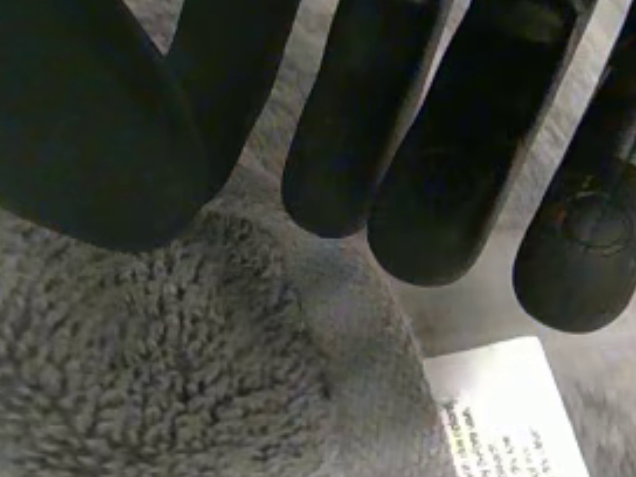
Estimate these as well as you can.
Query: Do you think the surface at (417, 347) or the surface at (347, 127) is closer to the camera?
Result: surface at (347, 127)
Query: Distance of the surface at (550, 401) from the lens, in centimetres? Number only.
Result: 18
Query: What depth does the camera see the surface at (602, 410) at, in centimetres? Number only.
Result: 19
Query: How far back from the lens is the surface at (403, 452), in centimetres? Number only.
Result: 15
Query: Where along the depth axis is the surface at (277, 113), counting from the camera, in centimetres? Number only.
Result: 18
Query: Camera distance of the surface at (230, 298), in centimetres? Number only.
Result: 14
